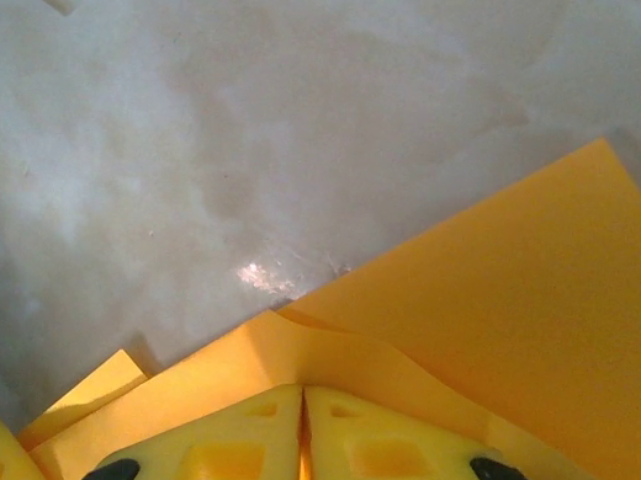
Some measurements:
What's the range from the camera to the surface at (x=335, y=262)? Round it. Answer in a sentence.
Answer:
The surface at (x=335, y=262) is at a depth of 3 in.
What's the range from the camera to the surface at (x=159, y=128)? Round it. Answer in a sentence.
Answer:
From the lens, the surface at (x=159, y=128) is about 4 in away.
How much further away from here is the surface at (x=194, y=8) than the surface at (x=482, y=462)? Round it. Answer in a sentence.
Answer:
Compared with the surface at (x=482, y=462), the surface at (x=194, y=8) is farther from the lens by 1 in.
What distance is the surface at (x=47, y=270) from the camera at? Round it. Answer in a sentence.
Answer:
The range from the camera to the surface at (x=47, y=270) is 5 in.
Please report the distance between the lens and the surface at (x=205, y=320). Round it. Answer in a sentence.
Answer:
The distance between the camera and the surface at (x=205, y=320) comes out to 4 in.
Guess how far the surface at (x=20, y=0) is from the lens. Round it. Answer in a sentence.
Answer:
As far as I can tell, the surface at (x=20, y=0) is 4 in from the camera.
